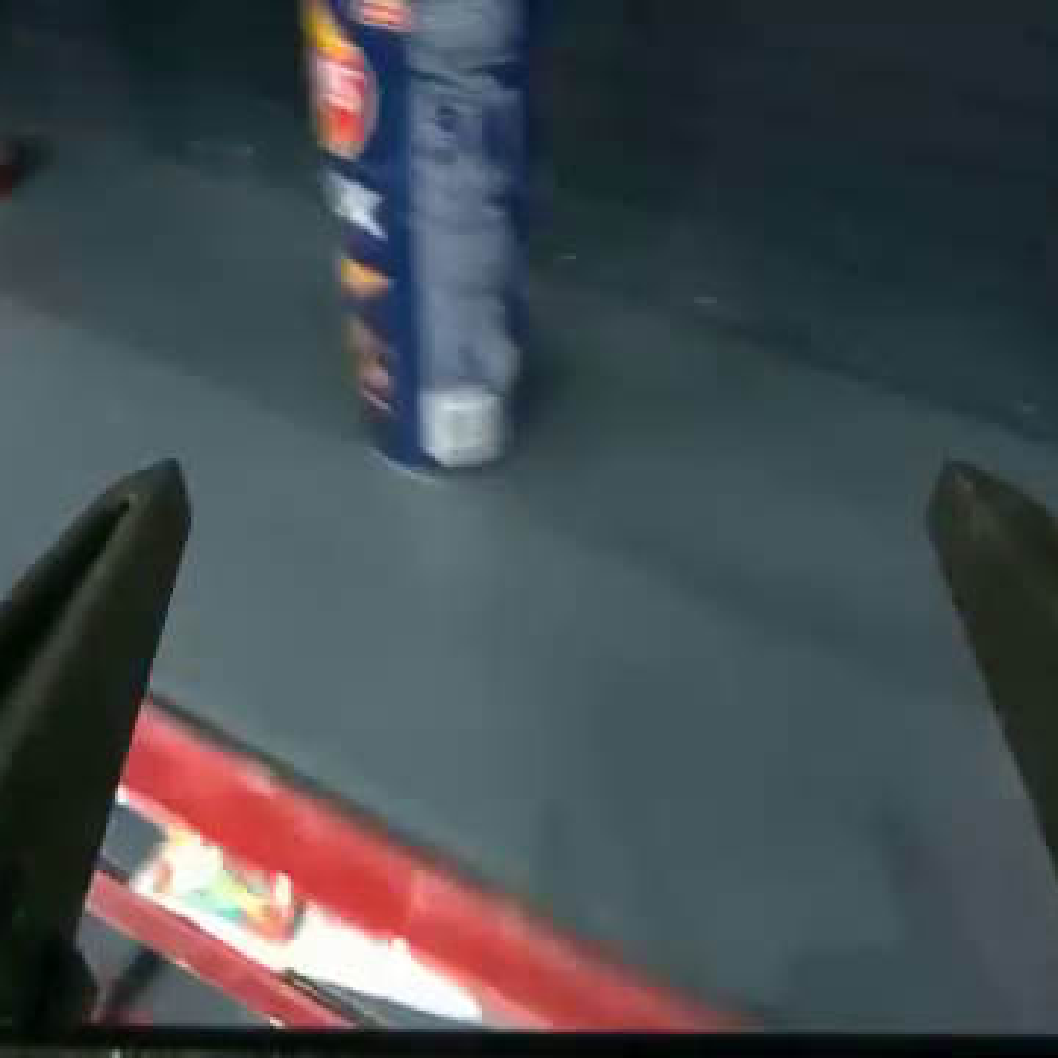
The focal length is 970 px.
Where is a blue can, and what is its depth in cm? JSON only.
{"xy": [412, 60], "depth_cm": 25.6}
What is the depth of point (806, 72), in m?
0.381
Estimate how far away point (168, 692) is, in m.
0.330
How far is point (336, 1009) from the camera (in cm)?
64.6
